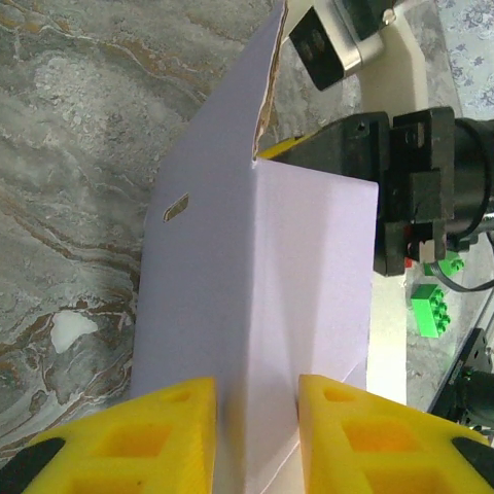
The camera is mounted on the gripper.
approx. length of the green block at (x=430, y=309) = 2.2in.
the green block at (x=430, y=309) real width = 1.3in.
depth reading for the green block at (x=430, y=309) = 16.4in.
